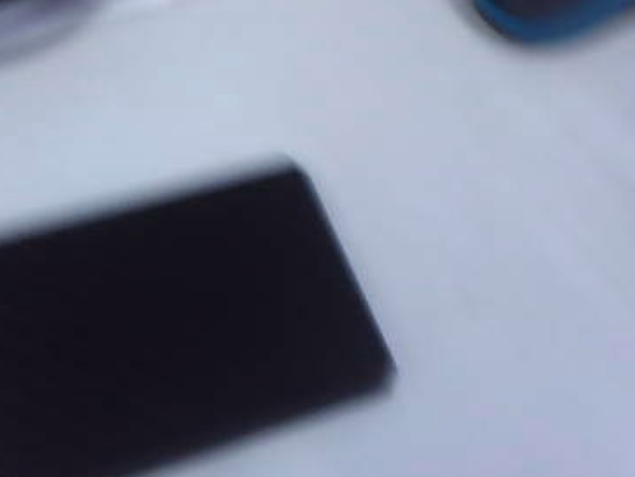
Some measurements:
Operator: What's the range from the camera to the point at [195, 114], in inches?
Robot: 11 in
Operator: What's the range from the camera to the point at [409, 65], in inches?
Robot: 12 in
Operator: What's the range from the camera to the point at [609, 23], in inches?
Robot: 12 in
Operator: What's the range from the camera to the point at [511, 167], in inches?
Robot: 11 in
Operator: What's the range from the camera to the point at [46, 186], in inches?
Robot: 10 in
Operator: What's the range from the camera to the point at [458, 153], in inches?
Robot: 11 in
